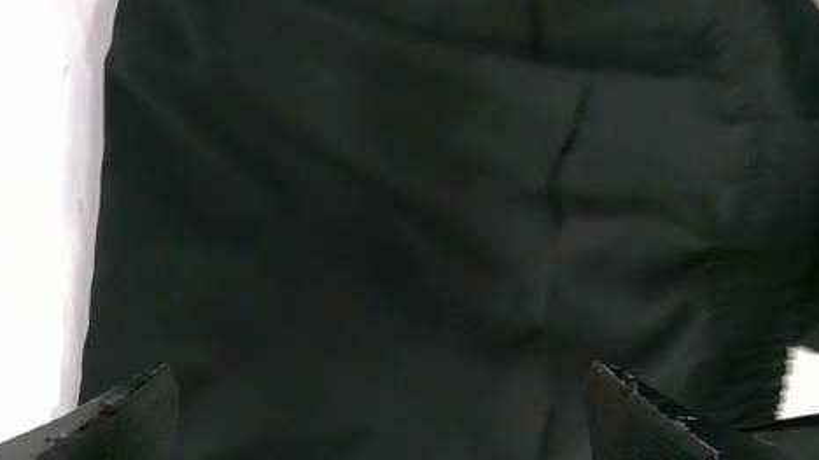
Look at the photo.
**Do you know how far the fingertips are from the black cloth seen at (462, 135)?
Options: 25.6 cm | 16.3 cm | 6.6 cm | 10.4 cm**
10.4 cm

